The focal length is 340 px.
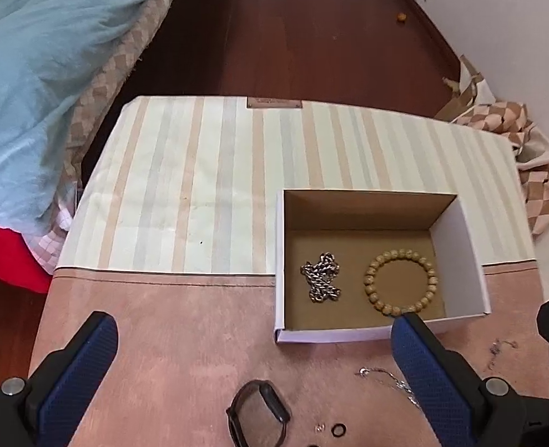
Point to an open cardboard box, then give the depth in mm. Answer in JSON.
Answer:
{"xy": [467, 261], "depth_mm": 281}

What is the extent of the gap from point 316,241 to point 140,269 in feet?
0.596

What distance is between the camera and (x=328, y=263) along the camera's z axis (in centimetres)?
33.2

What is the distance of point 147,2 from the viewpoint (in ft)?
1.992

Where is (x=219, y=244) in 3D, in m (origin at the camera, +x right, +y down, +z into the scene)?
(-0.056, 0.021, 0.343)

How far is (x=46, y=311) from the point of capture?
0.294 m

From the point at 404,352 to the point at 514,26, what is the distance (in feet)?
4.058

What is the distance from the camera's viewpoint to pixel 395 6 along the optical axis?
155.9 cm

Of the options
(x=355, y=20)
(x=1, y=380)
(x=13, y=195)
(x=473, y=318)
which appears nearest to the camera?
(x=473, y=318)

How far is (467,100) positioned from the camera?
840 millimetres

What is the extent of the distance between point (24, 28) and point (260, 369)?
0.524 meters

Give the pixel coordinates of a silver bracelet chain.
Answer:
(386, 376)

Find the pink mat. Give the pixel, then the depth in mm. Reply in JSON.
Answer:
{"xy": [167, 339], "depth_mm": 293}

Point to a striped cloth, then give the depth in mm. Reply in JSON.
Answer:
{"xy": [195, 183], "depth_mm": 378}

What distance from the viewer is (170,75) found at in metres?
1.151

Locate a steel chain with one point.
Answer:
(322,276)

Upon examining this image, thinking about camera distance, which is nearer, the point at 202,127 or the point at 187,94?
the point at 202,127

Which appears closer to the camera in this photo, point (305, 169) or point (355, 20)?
point (305, 169)

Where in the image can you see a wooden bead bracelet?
[401,282]

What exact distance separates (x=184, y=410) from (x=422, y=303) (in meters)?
0.246

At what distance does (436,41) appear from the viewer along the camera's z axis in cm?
134.1

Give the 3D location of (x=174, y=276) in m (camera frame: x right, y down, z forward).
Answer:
(-0.098, 0.052, 0.324)

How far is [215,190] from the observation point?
37.4cm
